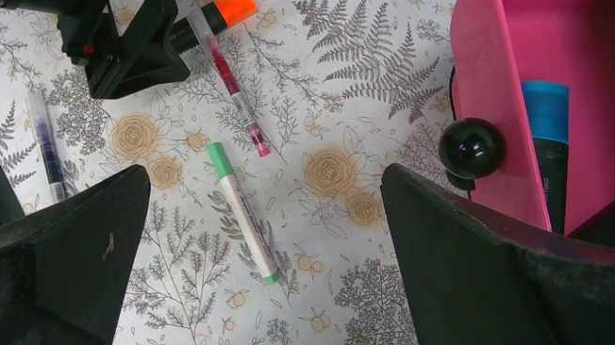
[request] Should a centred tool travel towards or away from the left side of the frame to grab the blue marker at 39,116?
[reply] towards
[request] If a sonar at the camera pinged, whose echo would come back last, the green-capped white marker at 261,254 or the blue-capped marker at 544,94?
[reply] the green-capped white marker
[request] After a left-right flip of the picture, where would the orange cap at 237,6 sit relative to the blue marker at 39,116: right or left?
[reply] left
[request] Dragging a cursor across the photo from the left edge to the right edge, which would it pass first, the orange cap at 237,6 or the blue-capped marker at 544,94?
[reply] the orange cap
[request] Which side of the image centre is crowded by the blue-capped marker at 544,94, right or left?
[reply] right
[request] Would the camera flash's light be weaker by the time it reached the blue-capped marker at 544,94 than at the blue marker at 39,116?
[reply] no
